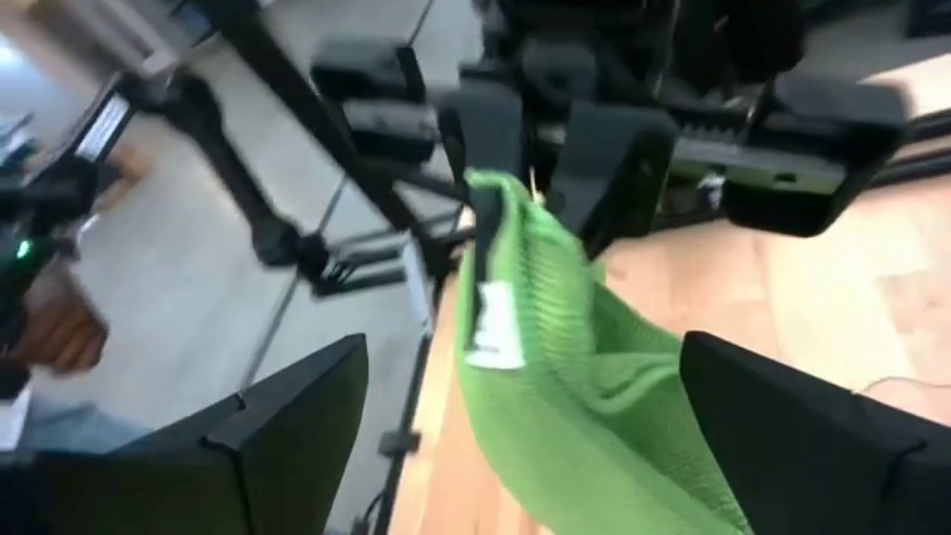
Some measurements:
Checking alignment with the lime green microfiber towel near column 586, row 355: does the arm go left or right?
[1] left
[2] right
[2]
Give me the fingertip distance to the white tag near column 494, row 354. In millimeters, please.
8mm
